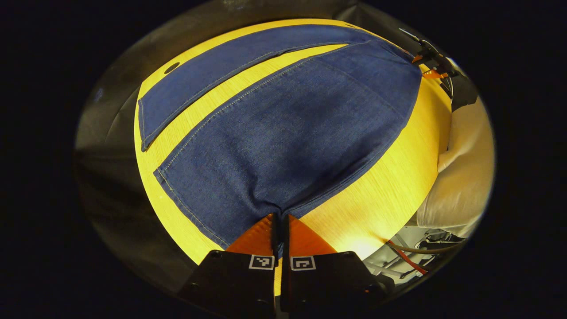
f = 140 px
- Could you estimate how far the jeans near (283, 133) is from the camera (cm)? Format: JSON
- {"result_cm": 14.3}
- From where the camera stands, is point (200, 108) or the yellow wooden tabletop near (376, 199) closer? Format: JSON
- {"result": "yellow wooden tabletop near (376, 199)"}
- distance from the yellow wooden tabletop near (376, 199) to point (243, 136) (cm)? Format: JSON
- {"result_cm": 16.9}
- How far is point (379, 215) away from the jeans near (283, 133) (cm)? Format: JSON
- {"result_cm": 15.6}
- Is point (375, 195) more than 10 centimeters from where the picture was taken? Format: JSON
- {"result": true}
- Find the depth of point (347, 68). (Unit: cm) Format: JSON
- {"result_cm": 15.2}
